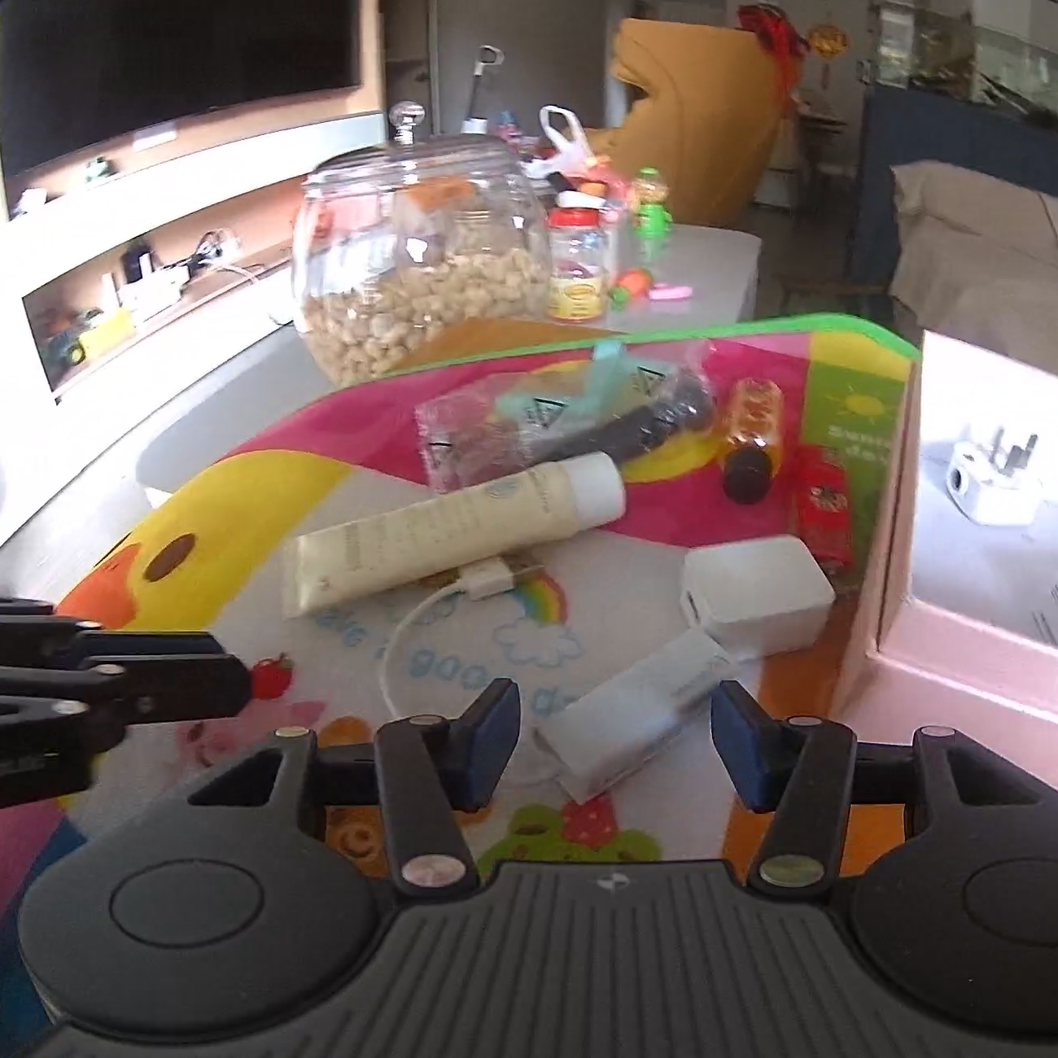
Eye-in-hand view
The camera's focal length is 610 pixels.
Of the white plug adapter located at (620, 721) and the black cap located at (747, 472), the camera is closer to the white plug adapter.
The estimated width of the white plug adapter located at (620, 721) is 2.3 cm.
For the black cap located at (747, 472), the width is 2.0 cm.
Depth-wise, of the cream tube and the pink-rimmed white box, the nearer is the pink-rimmed white box.
